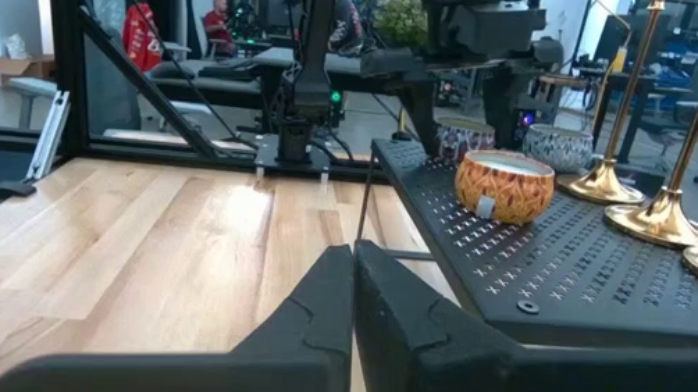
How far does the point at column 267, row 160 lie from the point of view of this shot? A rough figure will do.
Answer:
0.75 m
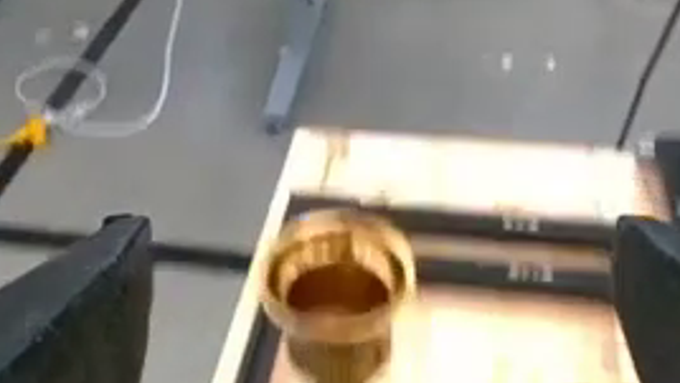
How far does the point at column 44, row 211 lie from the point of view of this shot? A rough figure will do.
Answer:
2.01 m
